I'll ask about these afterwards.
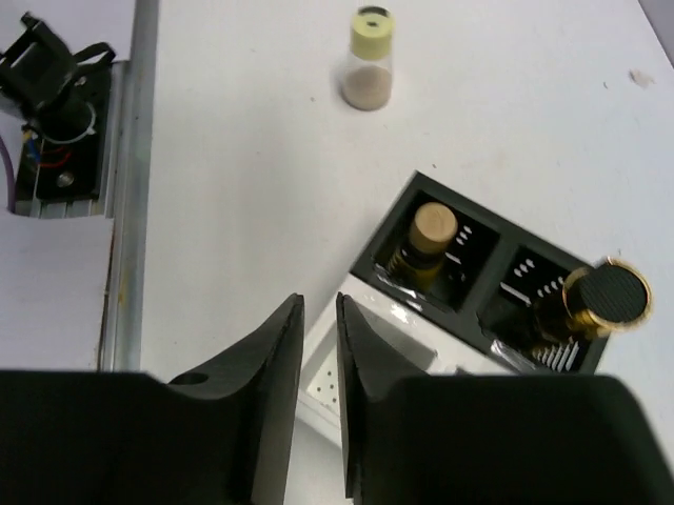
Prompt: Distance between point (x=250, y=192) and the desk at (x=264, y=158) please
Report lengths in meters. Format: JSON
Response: {"result_m": 0.049}

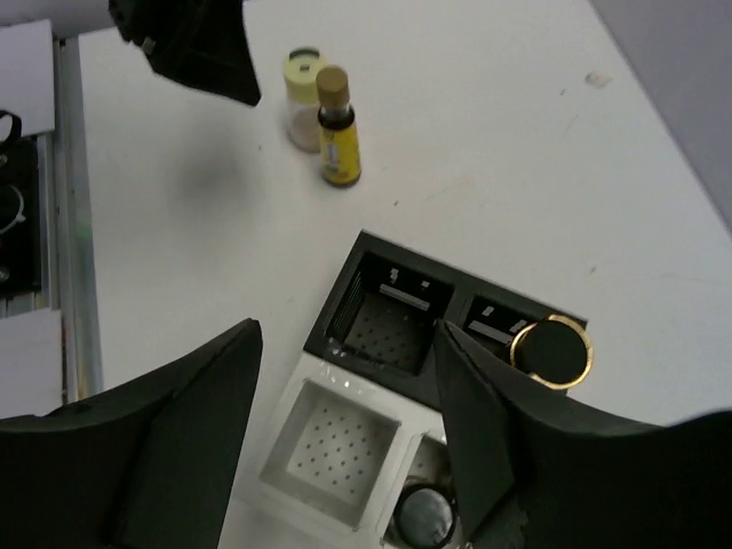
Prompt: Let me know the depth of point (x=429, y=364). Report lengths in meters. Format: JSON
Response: {"result_m": 0.327}

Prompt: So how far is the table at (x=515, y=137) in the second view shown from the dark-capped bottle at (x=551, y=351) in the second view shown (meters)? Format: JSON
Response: {"result_m": 0.364}

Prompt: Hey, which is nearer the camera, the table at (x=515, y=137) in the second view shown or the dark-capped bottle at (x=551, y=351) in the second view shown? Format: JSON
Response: {"result": "dark-capped bottle"}

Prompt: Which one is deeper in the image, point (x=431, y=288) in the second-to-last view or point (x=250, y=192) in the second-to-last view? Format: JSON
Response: {"result": "point (x=250, y=192) in the second-to-last view"}

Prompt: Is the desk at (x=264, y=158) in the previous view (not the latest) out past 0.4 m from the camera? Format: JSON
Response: {"result": true}

